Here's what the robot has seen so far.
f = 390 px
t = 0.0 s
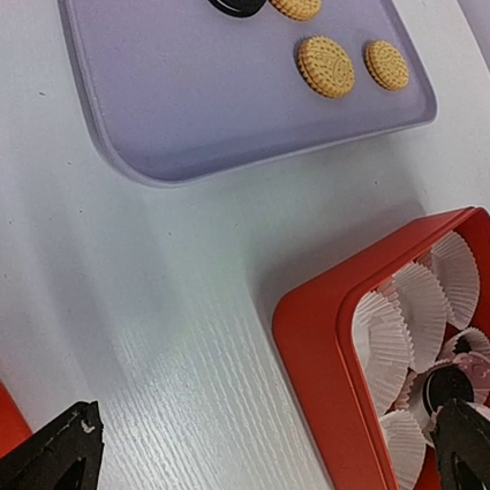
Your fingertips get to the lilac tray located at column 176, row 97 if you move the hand 2.0 in left, 2.6 in up and 6.0 in forward.
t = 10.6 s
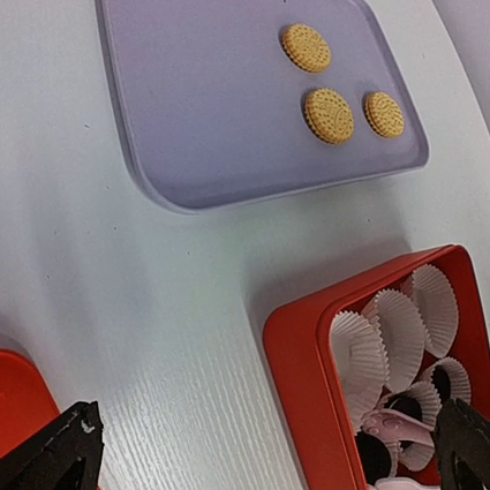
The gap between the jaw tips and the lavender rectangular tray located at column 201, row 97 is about 8.6 in.
